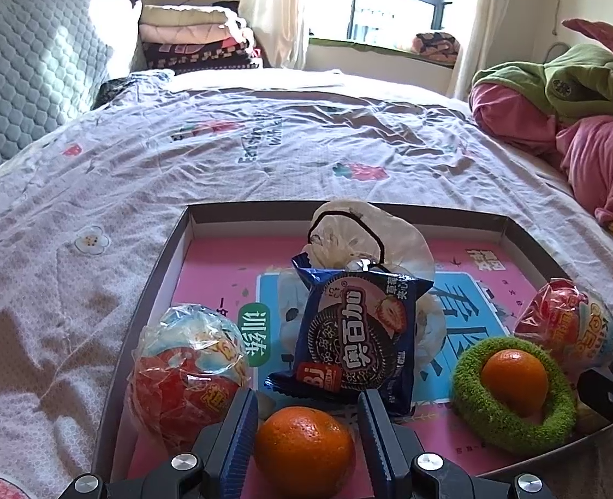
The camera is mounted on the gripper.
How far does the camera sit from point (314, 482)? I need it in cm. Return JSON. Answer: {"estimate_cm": 8.8}
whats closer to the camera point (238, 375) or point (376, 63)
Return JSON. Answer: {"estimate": "point (238, 375)"}
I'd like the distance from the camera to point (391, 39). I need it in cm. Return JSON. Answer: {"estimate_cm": 271.9}
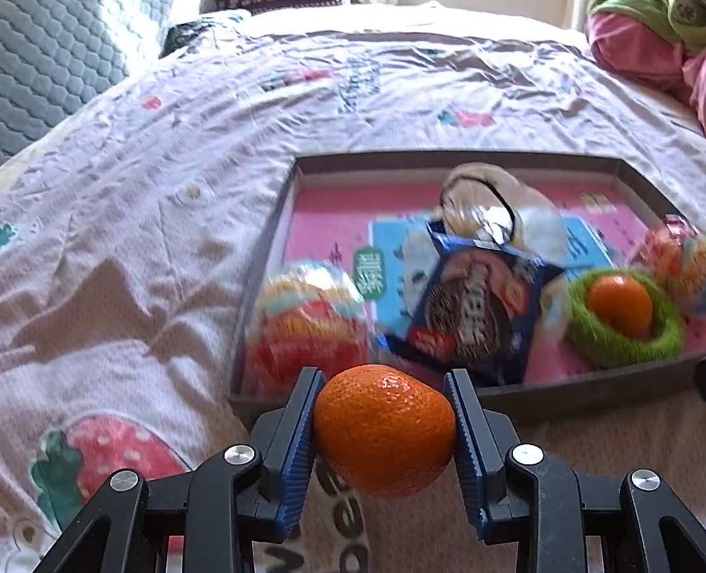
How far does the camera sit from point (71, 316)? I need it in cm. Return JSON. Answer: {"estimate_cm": 22.4}
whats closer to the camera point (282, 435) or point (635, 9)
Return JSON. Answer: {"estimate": "point (282, 435)"}
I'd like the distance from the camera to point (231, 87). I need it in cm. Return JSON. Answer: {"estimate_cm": 52.5}
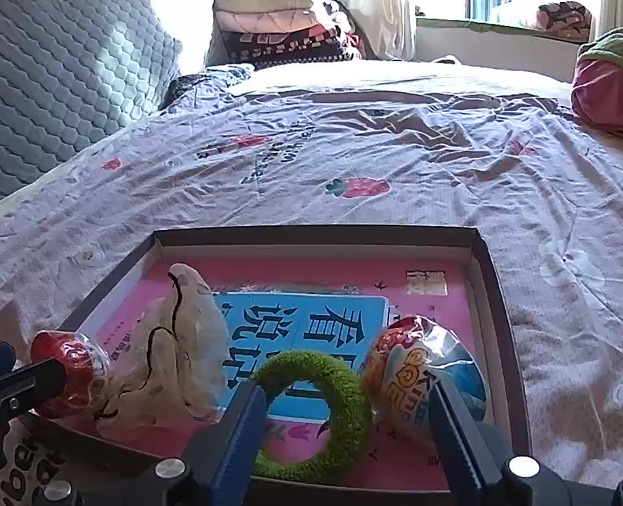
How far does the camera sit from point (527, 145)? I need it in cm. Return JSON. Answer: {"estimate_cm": 54.1}
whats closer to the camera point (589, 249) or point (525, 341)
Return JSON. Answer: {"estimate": "point (525, 341)"}
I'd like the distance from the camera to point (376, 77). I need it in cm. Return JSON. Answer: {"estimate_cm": 113.1}
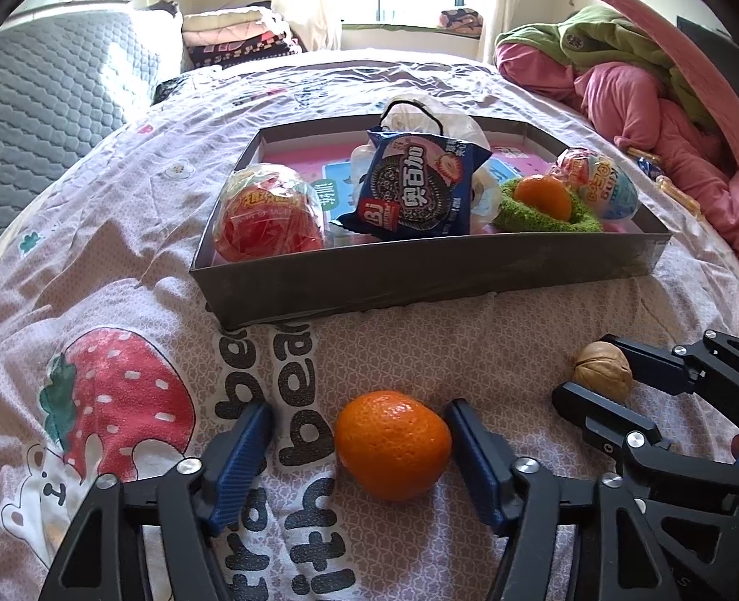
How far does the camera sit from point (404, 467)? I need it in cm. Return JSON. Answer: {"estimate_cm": 7.8}
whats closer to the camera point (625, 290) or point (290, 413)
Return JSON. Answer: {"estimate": "point (290, 413)"}
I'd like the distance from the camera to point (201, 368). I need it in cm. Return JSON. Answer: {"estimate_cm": 11.5}
